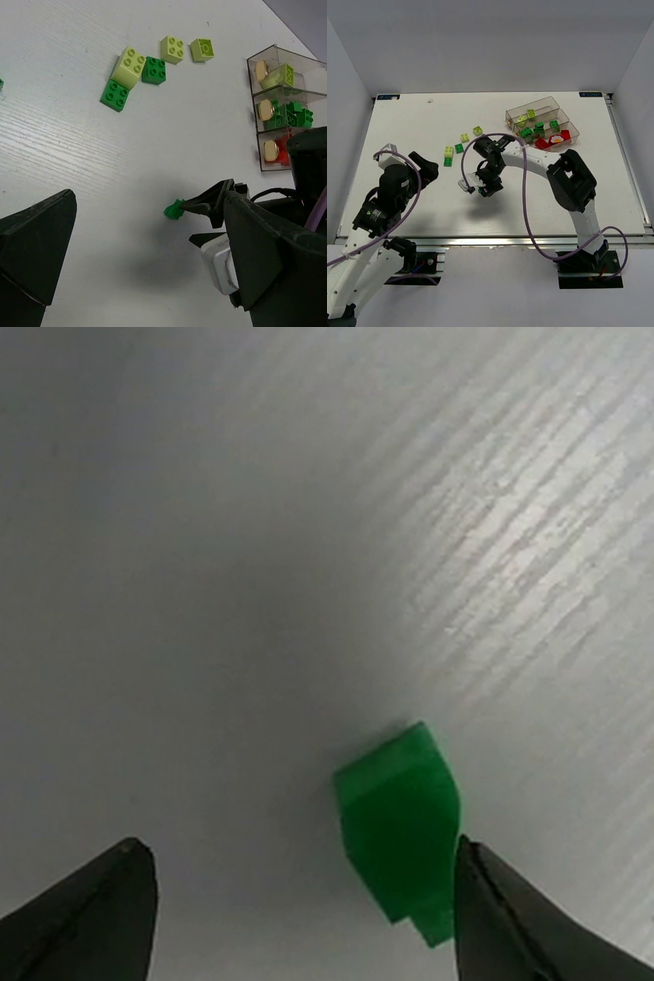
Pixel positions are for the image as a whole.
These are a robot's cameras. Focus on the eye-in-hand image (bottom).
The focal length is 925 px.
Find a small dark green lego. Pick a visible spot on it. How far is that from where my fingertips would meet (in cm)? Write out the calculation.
Where the fingertips would meet: at (303, 860), depth ≈ 14.9 cm
Small dark green lego: at (401, 826), depth ≈ 15.2 cm
Forward = object depth - fingertip depth = 15.2 - 14.9 = 0.3 cm
Right of the fingertips ≈ 1.6 cm
Down from the fingertips ≈ -0.5 cm
Total distance = sqrt(forward^2 + right^2 + down^2) = sqrt(0.3^2 + 1.6^2 + (-0.5)^2) = 1.7 cm
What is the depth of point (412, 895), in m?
0.155
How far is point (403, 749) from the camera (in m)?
0.158
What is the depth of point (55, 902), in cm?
11.3
